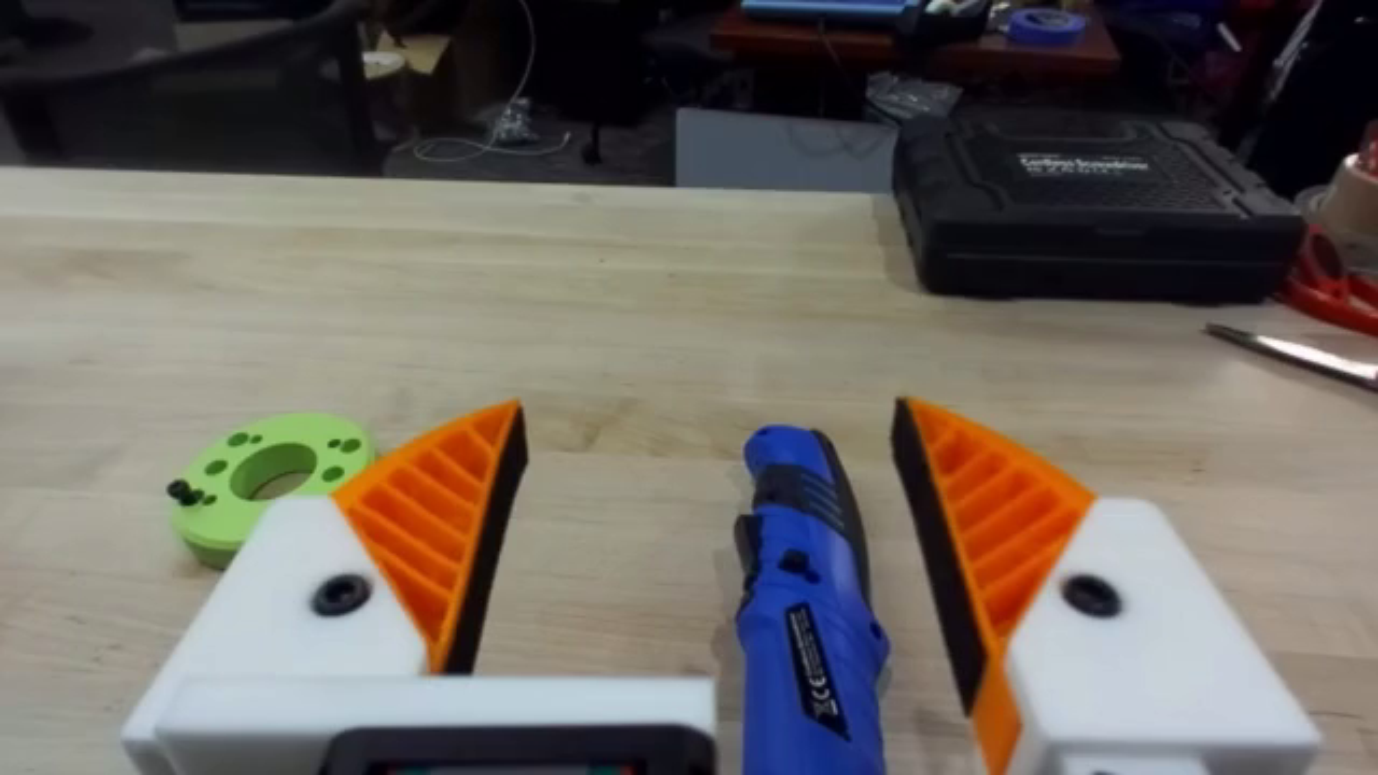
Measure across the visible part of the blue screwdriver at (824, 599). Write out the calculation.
Physical size ≈ 4.9 cm
Endpoints: (741, 601), (870, 598)
Size in the image = √((870 − 741)² + (601 − 598)²) = 129 px
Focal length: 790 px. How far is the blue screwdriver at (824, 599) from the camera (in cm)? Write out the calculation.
Distance from the camera = focal length × physical size ÷ size in the image = 790 × 4.9 ÷ 129 = 30.0 cm
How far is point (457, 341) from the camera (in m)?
0.485
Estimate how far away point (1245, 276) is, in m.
0.491
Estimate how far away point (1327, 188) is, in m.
0.551
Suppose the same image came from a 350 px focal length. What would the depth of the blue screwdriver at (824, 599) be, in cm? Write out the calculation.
Distance from the camera = focal length × physical size ÷ size in the image = 350 × 4.9 ÷ 129 = 13.3 cm
